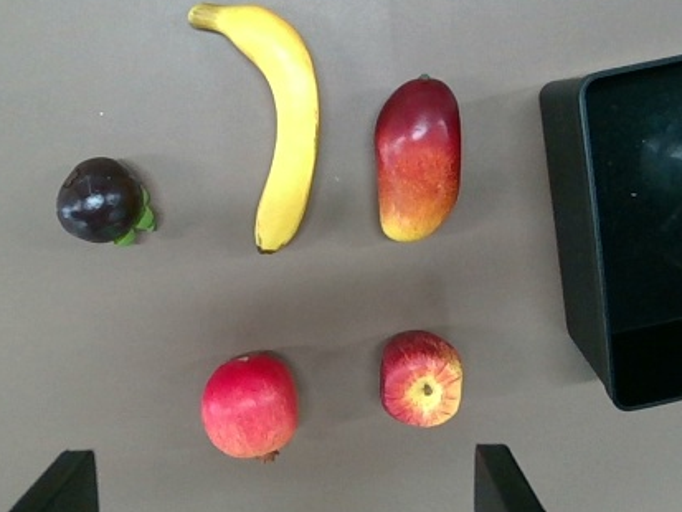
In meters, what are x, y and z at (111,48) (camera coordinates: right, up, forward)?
(-0.171, 0.155, 0.465)

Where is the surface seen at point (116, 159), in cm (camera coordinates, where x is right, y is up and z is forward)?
(-17.4, 7.5, 48.8)

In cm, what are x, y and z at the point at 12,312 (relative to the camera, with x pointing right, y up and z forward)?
(-26.8, -4.6, 51.8)

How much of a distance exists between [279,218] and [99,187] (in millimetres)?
130

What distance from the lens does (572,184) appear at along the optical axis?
0.453 meters

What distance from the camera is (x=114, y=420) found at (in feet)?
1.804

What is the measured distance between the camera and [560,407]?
57.2 cm

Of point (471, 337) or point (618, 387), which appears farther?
point (471, 337)

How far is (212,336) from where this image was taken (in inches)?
21.03

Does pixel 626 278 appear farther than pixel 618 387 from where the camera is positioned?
Yes

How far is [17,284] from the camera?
51.2 centimetres

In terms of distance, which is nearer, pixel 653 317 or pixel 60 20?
pixel 60 20

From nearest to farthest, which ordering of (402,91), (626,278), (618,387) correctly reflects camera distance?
(402,91) → (618,387) → (626,278)

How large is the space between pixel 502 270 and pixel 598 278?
0.104 metres

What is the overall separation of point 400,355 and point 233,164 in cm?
19.6

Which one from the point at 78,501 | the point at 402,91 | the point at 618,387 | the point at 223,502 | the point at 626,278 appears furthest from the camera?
the point at 223,502

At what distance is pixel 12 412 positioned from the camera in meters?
0.542

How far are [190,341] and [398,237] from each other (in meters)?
0.195

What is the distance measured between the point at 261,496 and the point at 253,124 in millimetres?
328

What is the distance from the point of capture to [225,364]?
20.38 inches

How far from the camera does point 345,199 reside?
1.669 ft

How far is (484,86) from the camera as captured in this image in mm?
491

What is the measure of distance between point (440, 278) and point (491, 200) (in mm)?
76
